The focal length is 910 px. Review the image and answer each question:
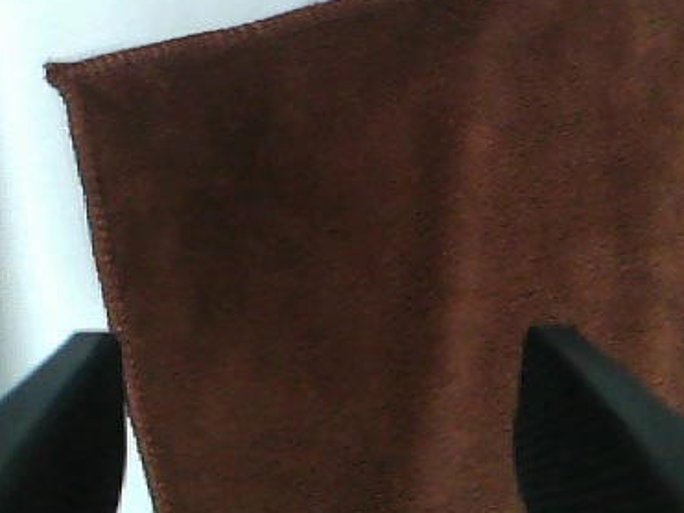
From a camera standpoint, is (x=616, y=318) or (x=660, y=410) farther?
(x=616, y=318)

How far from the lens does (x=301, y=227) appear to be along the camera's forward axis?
0.237 meters

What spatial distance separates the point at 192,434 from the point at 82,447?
0.143m

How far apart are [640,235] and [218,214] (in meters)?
0.111

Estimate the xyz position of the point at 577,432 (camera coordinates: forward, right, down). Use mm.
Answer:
(103, 26, 19)

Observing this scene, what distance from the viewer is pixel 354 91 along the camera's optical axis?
0.233 m

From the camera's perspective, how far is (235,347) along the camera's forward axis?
24.0 cm

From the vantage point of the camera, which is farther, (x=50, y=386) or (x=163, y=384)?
(x=163, y=384)

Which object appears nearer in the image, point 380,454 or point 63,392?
point 63,392

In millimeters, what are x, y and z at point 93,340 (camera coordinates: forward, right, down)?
(112, -30, 10)

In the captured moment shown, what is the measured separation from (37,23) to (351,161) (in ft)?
0.287

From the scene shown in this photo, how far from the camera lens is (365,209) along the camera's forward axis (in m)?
0.237

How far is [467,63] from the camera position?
0.765 ft

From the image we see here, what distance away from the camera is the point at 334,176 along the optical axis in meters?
0.236

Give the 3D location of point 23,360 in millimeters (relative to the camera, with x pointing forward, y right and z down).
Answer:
(238, -82, 27)

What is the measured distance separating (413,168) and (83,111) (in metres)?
0.086

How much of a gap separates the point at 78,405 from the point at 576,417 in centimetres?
5.4

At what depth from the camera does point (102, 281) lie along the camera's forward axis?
0.773 ft

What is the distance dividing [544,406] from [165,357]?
14.5cm

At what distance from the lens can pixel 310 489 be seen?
0.247 meters

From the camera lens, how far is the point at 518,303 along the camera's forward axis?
0.243 m
